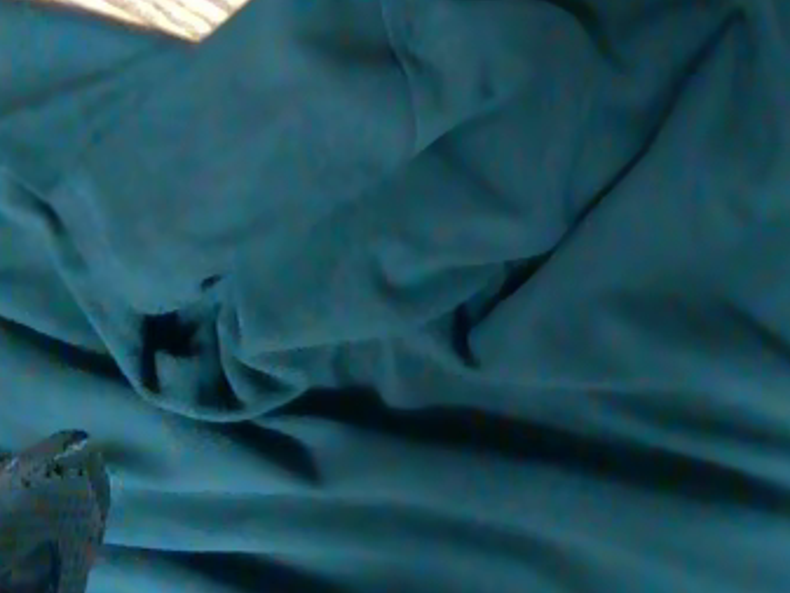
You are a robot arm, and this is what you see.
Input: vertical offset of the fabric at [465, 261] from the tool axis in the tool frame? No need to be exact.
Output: 0.10 meters down
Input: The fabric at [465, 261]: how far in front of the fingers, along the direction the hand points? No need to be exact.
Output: 0.21 meters
